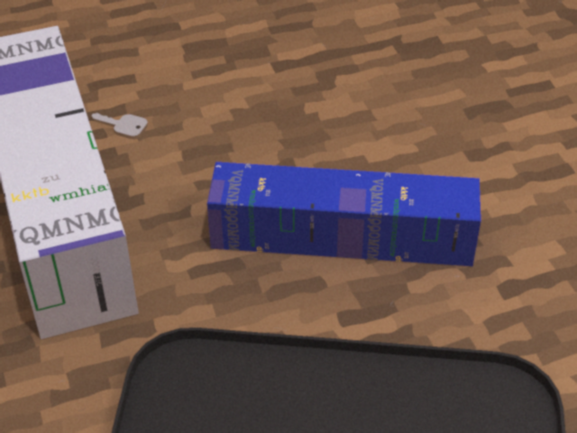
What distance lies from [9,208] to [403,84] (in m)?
0.34

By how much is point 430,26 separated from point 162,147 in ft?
0.85

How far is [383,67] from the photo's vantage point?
0.87 m

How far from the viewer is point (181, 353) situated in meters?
0.67

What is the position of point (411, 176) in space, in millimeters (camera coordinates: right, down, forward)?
(82, -27, 719)

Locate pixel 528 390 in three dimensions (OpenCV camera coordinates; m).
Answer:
(0.145, 0.105, 0.652)

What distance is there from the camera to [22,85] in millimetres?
740

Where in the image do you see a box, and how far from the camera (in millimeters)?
(344, 213), 698 millimeters

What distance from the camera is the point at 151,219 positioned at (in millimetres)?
756

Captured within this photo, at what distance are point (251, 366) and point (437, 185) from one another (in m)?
0.17

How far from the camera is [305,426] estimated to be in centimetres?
63.5

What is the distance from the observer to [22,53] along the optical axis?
764 mm

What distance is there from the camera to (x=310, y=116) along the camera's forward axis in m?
0.83

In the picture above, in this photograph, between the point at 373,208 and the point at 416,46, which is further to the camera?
the point at 416,46

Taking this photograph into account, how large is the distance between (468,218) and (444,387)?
111 millimetres

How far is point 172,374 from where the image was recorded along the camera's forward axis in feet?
2.17

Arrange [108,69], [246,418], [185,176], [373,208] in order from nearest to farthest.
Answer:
[246,418]
[373,208]
[185,176]
[108,69]

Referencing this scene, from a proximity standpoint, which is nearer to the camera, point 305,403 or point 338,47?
point 305,403
